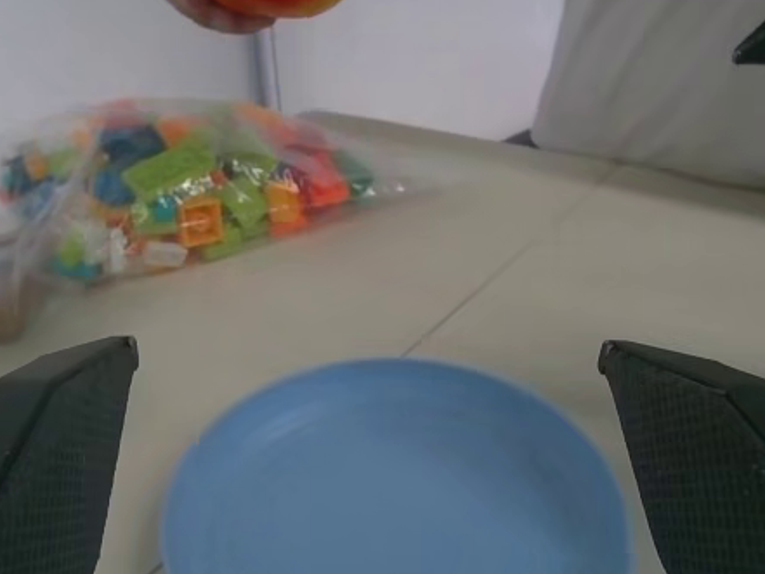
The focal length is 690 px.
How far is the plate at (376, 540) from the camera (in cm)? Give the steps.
Actual size ≈ 18.8 cm
Edge pixels: (162, 540), (628, 540)
Apparent size = 628 - 162 = 466 px
Depth = focal length · actual size / apparent size = 690 · 18.8 / 466 = 27.8 cm
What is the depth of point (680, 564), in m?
0.082
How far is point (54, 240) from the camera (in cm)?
51.9
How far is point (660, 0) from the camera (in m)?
0.602
